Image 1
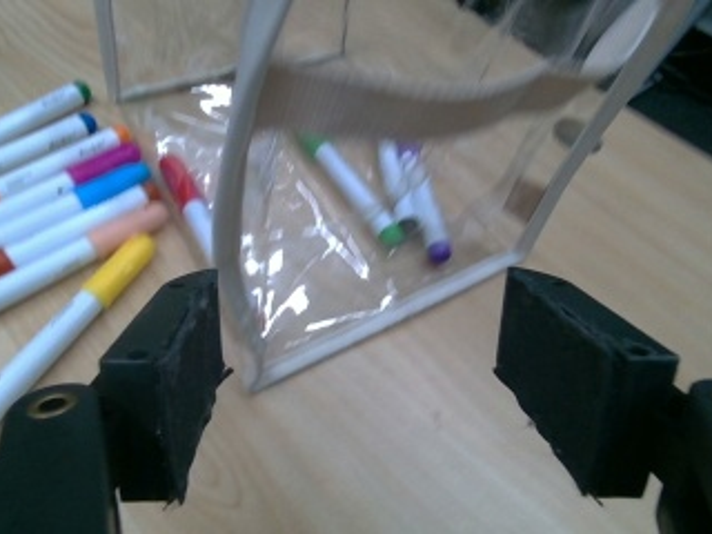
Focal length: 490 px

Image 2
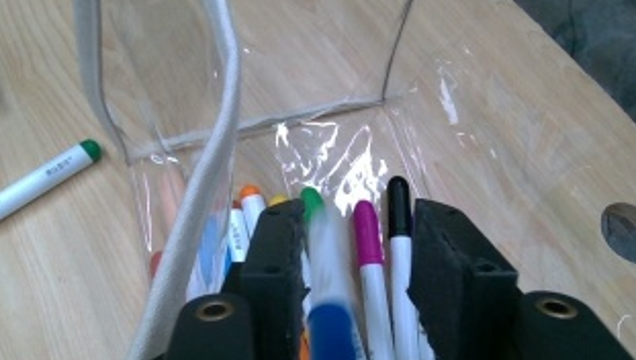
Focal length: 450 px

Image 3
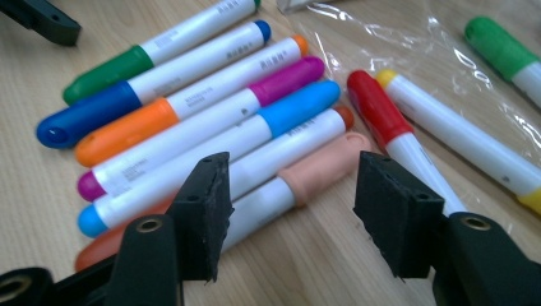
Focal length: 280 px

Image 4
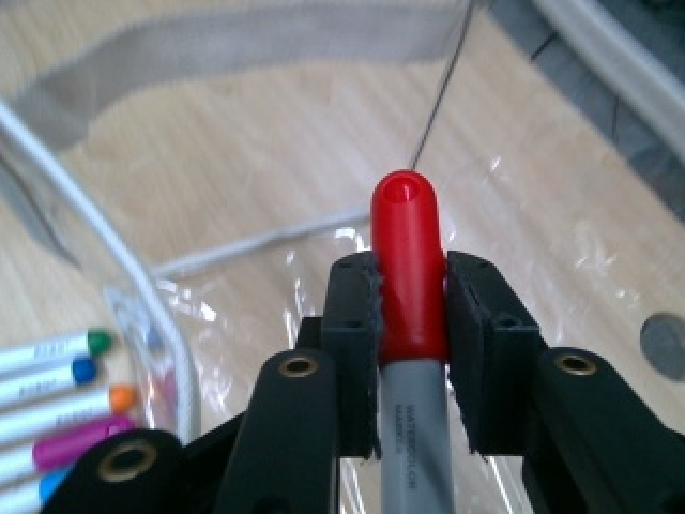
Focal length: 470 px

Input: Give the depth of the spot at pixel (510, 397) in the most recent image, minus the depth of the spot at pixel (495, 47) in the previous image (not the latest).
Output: -10cm.
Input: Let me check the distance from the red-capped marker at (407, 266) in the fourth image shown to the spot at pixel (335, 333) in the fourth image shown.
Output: About 3cm.
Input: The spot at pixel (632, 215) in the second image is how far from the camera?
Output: About 34cm.
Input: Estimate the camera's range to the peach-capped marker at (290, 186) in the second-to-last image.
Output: About 12cm.
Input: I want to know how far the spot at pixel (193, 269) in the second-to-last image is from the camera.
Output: About 7cm.
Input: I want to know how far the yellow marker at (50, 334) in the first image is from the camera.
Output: About 22cm.
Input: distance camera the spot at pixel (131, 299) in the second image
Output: About 27cm.
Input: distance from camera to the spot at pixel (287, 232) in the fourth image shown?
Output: About 32cm.
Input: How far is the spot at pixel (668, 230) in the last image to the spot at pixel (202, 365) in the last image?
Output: About 36cm.
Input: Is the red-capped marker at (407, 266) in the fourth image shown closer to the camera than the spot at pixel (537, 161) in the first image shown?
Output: Yes.
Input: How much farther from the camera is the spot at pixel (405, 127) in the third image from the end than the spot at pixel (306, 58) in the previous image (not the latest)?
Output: 20cm.
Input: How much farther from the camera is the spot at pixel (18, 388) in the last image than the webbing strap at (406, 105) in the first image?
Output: 12cm.
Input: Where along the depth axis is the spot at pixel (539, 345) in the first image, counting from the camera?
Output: About 9cm.
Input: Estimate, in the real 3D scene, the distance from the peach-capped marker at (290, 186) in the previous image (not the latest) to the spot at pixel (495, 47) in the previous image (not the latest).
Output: About 16cm.
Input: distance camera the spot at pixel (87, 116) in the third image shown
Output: About 13cm.
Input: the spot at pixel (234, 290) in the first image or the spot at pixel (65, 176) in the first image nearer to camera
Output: The spot at pixel (234, 290) in the first image.
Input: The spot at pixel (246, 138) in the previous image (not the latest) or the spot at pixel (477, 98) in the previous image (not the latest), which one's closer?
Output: The spot at pixel (246, 138) in the previous image (not the latest).
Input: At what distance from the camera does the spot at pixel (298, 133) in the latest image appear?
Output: About 35cm.
